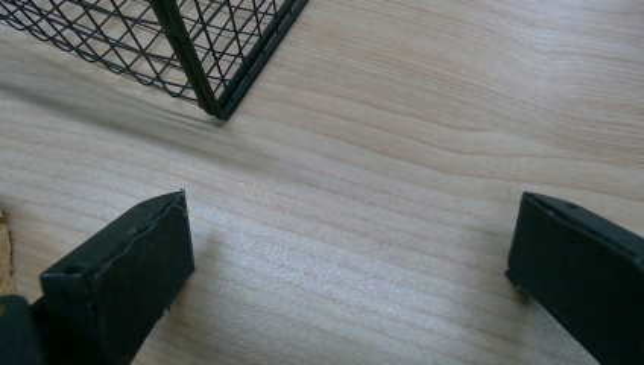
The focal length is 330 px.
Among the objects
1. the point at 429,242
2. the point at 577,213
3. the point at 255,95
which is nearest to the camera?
the point at 577,213

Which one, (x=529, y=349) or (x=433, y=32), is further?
(x=433, y=32)

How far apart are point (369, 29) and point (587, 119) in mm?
89

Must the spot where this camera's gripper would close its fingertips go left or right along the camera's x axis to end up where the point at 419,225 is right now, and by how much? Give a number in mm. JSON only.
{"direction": "right", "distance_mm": 21}

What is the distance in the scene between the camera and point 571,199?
103mm

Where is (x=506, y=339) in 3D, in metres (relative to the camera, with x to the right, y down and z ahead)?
(0.048, 0.041, 0.085)

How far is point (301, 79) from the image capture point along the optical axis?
0.414 feet

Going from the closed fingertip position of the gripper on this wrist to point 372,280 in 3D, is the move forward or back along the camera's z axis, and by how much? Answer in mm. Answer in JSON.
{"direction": "back", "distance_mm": 20}

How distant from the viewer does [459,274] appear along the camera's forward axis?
0.093 m

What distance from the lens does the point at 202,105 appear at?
0.350 feet

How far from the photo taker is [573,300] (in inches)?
2.64

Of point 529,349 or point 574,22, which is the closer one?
point 529,349

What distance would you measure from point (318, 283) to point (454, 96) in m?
0.084

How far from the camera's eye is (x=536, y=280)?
0.075 m

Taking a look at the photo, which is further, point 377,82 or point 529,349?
point 377,82

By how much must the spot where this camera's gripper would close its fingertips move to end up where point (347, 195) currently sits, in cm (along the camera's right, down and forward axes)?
(-0.1, -0.2, -0.8)

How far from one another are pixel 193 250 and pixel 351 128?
0.212 ft

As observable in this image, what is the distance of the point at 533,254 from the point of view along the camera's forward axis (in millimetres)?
75

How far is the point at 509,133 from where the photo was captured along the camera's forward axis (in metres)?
0.115

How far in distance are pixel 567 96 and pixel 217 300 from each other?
0.140 metres

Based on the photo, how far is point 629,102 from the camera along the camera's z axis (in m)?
0.121

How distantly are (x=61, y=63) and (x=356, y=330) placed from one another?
0.150 m

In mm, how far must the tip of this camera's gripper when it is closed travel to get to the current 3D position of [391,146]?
24

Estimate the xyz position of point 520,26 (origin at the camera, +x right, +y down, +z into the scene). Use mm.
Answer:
(85, -67, 140)

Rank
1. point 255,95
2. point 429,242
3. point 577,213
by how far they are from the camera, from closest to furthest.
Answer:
1. point 577,213
2. point 429,242
3. point 255,95

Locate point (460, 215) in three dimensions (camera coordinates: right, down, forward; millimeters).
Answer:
(43, 10, 101)

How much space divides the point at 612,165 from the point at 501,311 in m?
0.066
